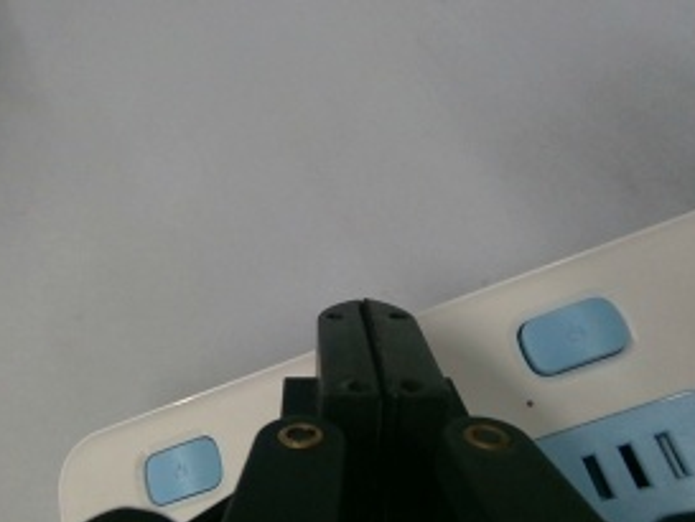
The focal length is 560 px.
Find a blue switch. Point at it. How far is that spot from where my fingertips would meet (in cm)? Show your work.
Where the fingertips would meet: at (348, 337), depth: about 11.2 cm
Blue switch: at (576, 334), depth: about 10.4 cm
Forward = object depth - fingertip depth = 10.4 - 11.2 = -0.8 cm
Right of the fingertips: about 4.2 cm
Down from the fingertips: about -0.1 cm
Distance = sqrt(forward^2 + right^2 + down^2) = sqrt((-0.8)^2 + 4.2^2 + (-0.1)^2) = 4.3 cm
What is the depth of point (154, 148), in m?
0.189
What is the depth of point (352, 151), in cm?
16.5
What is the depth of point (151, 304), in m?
0.171
